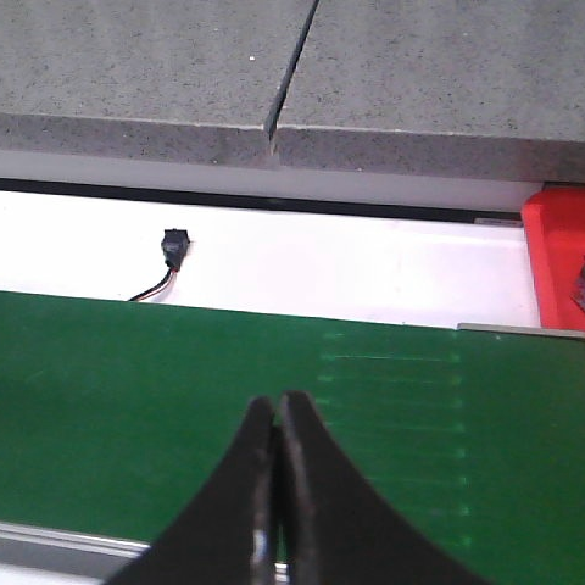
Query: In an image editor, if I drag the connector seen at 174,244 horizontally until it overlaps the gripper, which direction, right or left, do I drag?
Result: right
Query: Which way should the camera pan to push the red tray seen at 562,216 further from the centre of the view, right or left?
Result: left
